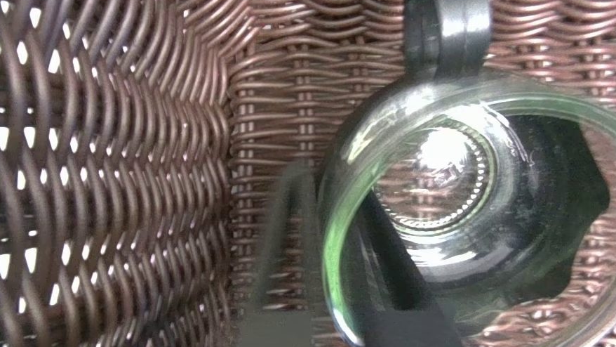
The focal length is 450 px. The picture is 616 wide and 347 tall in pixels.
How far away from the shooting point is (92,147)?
105 millimetres

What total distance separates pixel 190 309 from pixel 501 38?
0.148m

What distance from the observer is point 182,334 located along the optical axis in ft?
0.458

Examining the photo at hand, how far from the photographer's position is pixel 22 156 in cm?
8.4

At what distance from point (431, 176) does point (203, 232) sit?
9.0 centimetres

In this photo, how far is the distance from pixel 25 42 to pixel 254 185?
0.099 m

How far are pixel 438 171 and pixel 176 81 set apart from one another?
0.339 ft

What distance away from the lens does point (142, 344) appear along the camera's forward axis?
12.1 cm

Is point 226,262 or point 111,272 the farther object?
point 226,262

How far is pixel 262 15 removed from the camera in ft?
0.536

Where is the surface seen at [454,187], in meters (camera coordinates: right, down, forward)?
(0.057, 0.006, 0.179)

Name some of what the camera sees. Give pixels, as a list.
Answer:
- clear glass cup (448,173)
- black loop handle (446,18)

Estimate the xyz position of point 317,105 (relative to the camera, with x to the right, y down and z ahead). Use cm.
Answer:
(0.3, -2.6, 17.4)

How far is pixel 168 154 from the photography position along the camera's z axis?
0.451 ft

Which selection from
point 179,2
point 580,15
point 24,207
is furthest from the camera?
point 580,15

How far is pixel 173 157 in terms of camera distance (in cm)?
14.1

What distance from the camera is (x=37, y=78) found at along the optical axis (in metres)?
0.087

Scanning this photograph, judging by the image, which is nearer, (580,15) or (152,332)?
(152,332)
